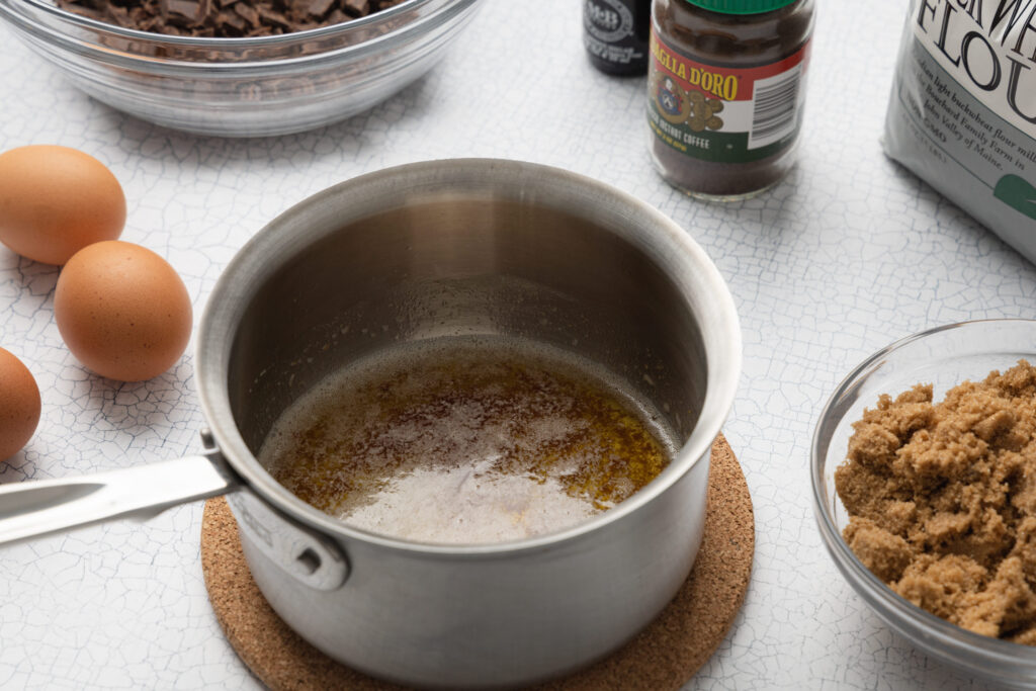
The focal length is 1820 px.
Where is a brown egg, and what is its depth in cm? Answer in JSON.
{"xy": [122, 311], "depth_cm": 59.4}
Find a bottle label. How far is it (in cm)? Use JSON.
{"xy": [724, 105], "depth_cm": 64.5}
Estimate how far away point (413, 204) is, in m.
0.587
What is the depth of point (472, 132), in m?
0.718
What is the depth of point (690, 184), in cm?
68.6
